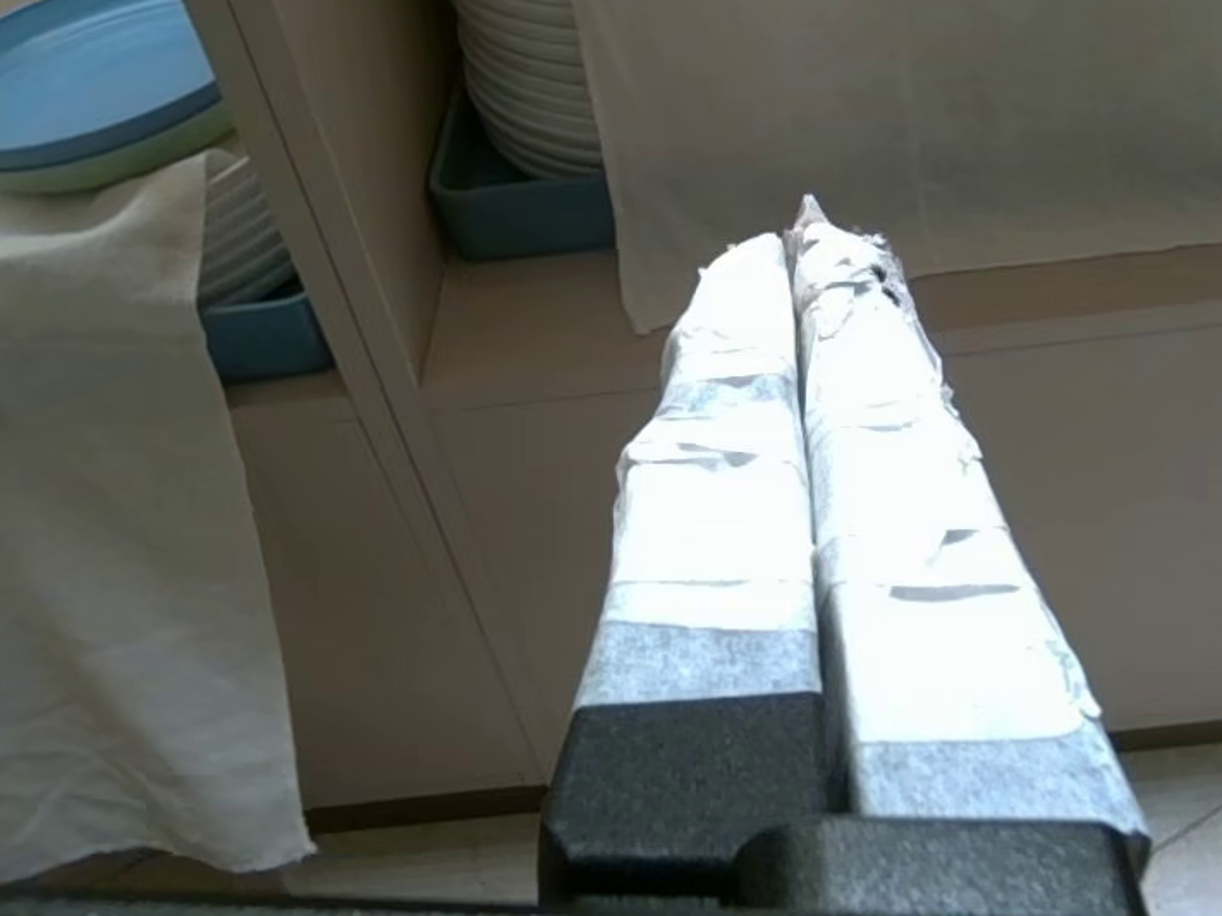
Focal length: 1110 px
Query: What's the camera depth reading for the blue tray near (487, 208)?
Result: 20.5in
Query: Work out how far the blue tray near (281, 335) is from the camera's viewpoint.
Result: 18.5in
